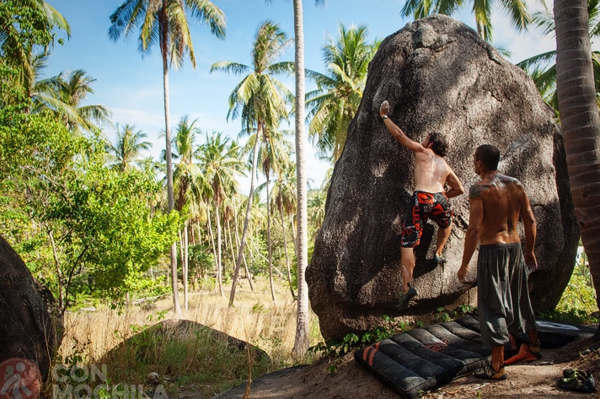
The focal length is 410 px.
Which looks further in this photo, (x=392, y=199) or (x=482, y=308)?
(x=392, y=199)

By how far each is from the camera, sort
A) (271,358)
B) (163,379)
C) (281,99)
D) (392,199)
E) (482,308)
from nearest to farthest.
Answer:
(482,308) < (392,199) < (163,379) < (271,358) < (281,99)

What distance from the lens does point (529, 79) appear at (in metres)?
6.76

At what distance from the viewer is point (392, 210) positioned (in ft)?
18.6

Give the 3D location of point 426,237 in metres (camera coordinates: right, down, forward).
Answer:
(1.71, 0.51, 5.51)

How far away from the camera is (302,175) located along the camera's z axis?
408 inches

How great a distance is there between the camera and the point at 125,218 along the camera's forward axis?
858 centimetres

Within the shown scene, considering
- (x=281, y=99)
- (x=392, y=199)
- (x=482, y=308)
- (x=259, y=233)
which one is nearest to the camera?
(x=482, y=308)

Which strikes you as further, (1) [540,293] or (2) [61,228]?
(2) [61,228]

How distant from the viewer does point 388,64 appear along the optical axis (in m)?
6.43

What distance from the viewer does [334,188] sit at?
20.7ft

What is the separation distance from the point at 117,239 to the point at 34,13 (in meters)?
4.68

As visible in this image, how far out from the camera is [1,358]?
4278 millimetres

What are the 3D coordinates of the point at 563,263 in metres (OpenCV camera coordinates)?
(3.77, 0.92, 5.87)

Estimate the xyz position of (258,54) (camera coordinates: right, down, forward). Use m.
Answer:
(-2.24, -7.78, 22.01)

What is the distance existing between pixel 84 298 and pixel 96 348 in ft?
8.34

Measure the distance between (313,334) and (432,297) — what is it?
20.9 ft

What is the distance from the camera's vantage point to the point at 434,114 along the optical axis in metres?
5.95

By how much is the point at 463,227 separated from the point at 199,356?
17.8 feet

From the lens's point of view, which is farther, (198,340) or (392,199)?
(198,340)

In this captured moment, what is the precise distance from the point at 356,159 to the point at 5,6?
7326mm

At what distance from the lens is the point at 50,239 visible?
9155 millimetres

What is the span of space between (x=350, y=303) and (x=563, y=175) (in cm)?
393
